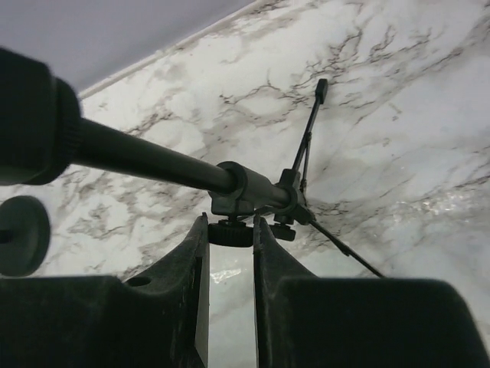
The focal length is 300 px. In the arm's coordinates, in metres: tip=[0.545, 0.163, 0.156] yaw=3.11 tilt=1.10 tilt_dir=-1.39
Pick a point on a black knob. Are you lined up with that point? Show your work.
Black knob: at (230, 231)
Where the gripper would land, going straight down: (274, 229)
Error right in the picture ≈ 0.008 m (measured parallel to the ground, though from here the point appears left of the landing spot)
Error up in the picture ≈ -0.004 m
Picture right, in the arm's axes = (cos(yaw), sin(yaw)) = (cos(3.11), sin(3.11)) = (-1.000, 0.032)
Picture up, in the arm's axes = (-sin(yaw), cos(yaw)) = (-0.032, -1.000)
Move = error right × picture right + error up × picture up = 0.008 × (-1.000, 0.032) + (-0.004) × (-0.032, -1.000) = (-0.008, 0.004) m
New position = tip + move = (0.545, 0.163) + (-0.008, 0.004) = (0.537, 0.167) m
Length of the move = √((-0.008)² + 0.004²) = 0.009 m
Lined up (within 0.02 m)? 0.009 < 0.02, so yes
